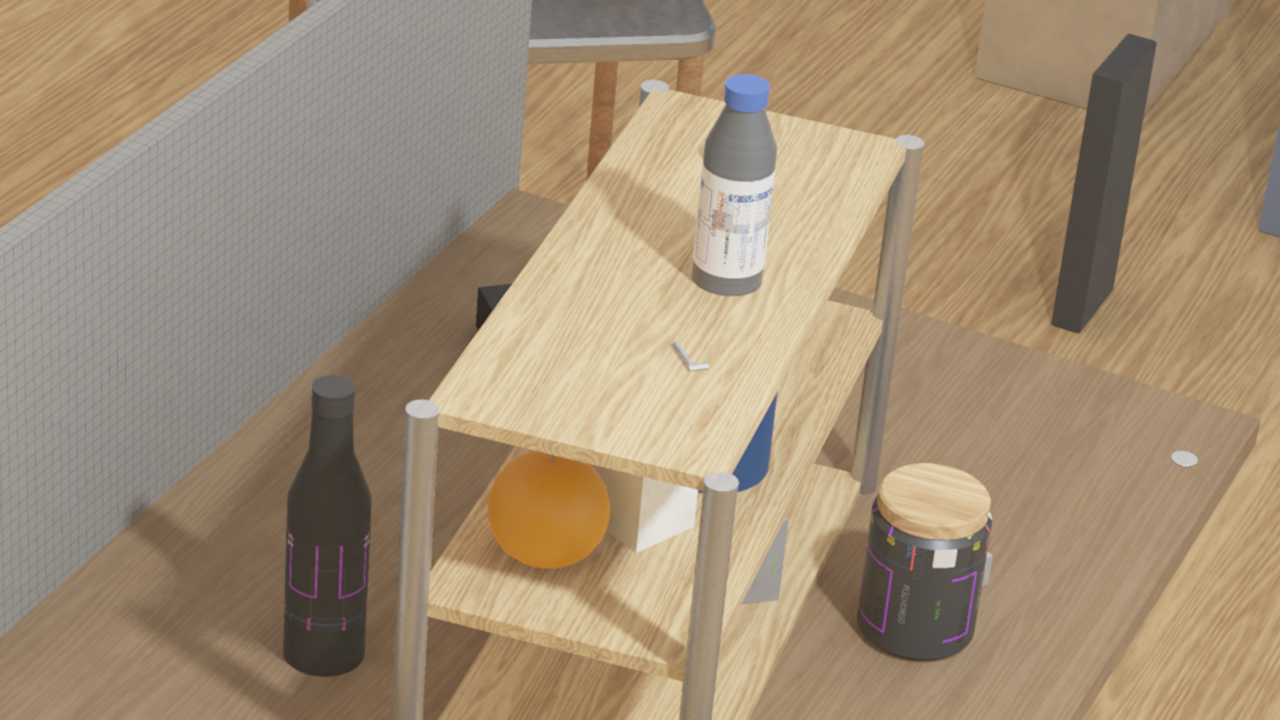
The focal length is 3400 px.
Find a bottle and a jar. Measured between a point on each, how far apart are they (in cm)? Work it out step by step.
Bottle: at (736, 192), depth ~ 230.7 cm
Jar: at (924, 562), depth ~ 248.4 cm
Gap in the image plane ~ 29.8 cm
Depth gap = 248.4 - 230.7 = 17.7 cm
Straight-line distance = sqrt(gap in the image plane**2 + depth gap**2) = sqrt(29.8**2 + 17.7**2) = 34.7 cm
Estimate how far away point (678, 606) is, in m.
2.295
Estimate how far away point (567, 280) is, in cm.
235.2
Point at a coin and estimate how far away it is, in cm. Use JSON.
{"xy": [1184, 459], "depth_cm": 280.0}
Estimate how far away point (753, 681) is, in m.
2.483
